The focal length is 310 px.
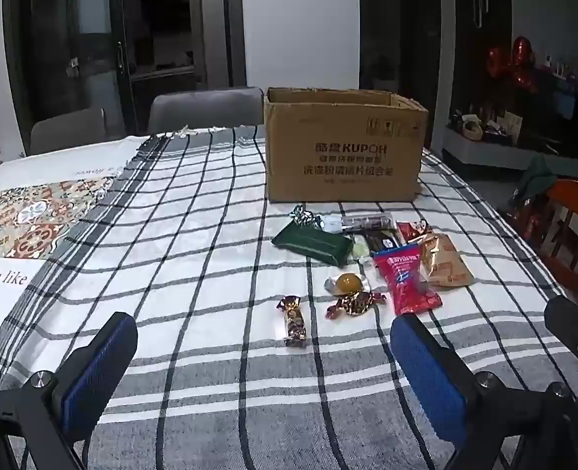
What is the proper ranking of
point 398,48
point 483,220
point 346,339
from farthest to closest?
point 398,48, point 483,220, point 346,339

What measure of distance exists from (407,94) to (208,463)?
375.2cm

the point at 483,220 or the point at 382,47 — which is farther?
the point at 382,47

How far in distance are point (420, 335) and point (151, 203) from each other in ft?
1.545

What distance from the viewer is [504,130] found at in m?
2.098

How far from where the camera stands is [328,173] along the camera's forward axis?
43.7cm

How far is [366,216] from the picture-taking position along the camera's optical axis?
399 millimetres

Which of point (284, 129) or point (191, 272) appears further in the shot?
point (284, 129)

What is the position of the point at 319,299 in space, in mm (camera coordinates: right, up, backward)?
(31, -65, -305)

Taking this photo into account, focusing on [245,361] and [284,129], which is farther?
[284,129]

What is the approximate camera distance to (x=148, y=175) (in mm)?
570

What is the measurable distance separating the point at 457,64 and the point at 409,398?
9.097 feet

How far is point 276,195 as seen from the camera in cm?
45.5

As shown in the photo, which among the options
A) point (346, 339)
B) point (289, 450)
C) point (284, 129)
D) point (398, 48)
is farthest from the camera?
point (398, 48)

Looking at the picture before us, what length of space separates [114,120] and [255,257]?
175.8 centimetres

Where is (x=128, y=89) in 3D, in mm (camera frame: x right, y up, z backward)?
(-928, 856, -1472)

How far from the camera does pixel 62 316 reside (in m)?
0.263

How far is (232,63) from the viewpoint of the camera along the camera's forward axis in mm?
1386

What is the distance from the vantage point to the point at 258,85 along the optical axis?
1.460m

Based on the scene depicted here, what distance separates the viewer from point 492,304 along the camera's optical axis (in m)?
0.287

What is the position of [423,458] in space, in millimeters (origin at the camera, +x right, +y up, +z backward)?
(103, -163, -166)

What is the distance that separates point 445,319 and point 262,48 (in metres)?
1.509

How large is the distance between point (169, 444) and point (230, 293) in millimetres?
168
